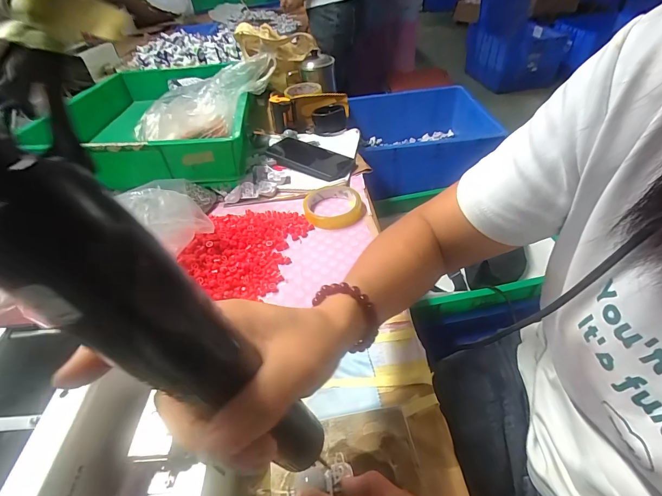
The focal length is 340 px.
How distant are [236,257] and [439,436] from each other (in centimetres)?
32.2

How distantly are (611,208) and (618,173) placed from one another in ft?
0.073

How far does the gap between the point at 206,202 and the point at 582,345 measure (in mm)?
539

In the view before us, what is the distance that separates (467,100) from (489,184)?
54.56 inches

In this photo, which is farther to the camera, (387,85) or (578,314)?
(387,85)

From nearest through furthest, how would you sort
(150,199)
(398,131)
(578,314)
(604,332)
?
(604,332), (578,314), (150,199), (398,131)

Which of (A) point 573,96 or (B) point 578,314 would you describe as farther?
(B) point 578,314

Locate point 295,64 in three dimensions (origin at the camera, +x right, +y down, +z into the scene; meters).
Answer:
(-0.095, -0.483, 0.894)

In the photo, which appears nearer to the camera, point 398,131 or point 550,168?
point 550,168

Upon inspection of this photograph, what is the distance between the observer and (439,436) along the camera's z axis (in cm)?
29.9

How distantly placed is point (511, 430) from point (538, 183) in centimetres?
25.6

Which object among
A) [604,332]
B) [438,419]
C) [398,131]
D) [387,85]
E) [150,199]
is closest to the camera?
[604,332]

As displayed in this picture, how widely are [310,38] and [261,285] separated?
2.565 feet

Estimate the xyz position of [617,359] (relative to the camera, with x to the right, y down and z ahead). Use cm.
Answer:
(17.8, 6.9, 21.2)

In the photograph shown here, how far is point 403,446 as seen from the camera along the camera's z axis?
0.901ft

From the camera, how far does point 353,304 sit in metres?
0.229

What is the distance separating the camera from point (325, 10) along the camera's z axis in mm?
1581

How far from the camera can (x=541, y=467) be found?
315 mm

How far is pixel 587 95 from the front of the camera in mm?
206

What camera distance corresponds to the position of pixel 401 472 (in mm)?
261

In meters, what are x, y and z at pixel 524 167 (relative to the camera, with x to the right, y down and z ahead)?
(0.140, -0.059, 0.247)

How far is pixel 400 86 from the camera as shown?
219.7 cm

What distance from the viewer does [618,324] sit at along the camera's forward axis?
0.684 ft
